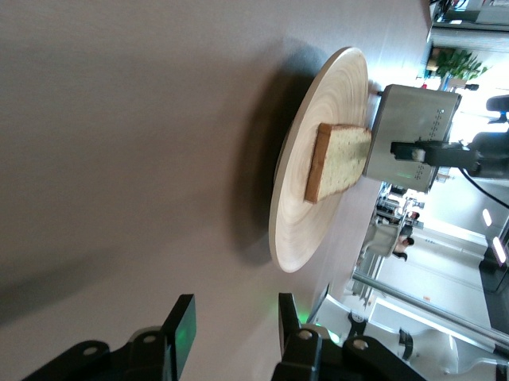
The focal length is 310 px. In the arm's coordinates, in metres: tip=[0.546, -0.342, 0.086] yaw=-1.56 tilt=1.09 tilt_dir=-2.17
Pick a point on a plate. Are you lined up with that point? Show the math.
Plate: at (303, 214)
Going straight down, the gripper lands at: (119, 243)
Offset right in the picture ≈ 0.270 m
Offset up in the picture ≈ -0.158 m, after correcting for the viewing angle (in raw pixels, the point is above the landing spot)
Picture right, in the arm's axes = (cos(yaw), sin(yaw)) = (cos(-1.56), sin(-1.56)) = (0.011, -1.000)
Picture up, in the arm's axes = (-sin(yaw), cos(yaw)) = (1.000, 0.011)
Move = offset right × picture right + offset up × picture up = 0.270 × (0.011, -1.000) + (-0.158) × (1.000, 0.011) = (-0.155, -0.272) m
Target = tip + move = (0.546, -0.342) + (-0.155, -0.272) = (0.391, -0.614) m
Distance to move = √((-0.155)² + (-0.272)²) = 0.313 m
Lined up (within 0.02 m)? 0.313 ≥ 0.02, so no
